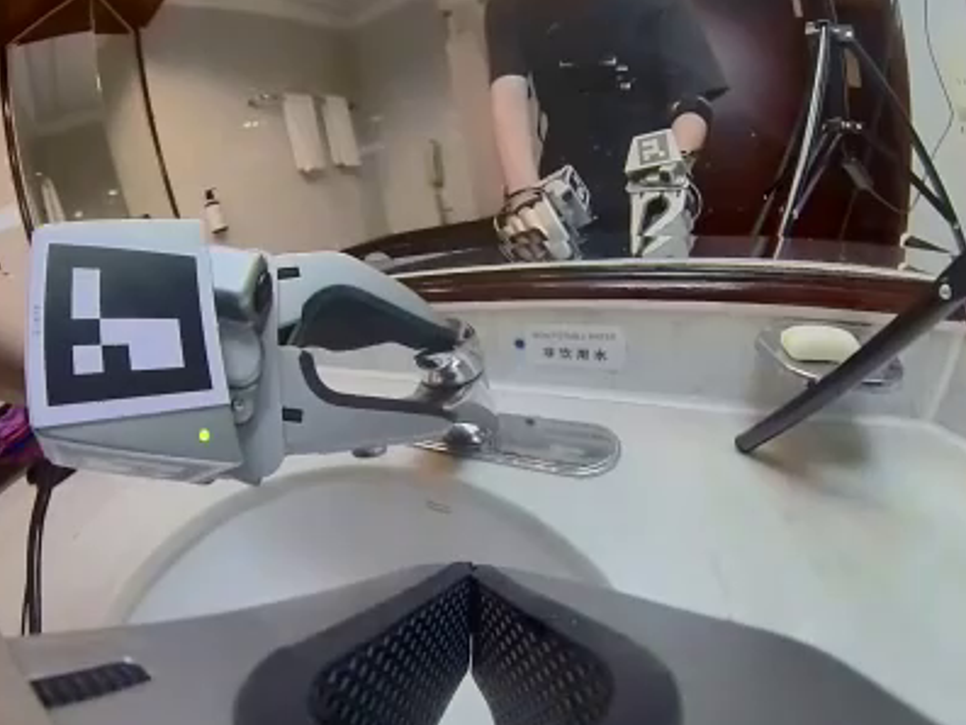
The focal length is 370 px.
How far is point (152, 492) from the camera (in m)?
0.341
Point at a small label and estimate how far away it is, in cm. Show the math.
Position in the image: (594, 351)
Edge pixels: (516, 345), (623, 351)
Span in pixels = √((623 - 516)² + (351 - 345)²) = 107 px
True span ≈ 10.7 cm
Depth = focal length × true span / span in pixels = 370 × 10.7 / 107 = 37.0 cm
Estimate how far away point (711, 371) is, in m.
0.297
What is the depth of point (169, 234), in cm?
10.2
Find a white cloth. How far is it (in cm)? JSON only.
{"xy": [302, 120], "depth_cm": 136.0}
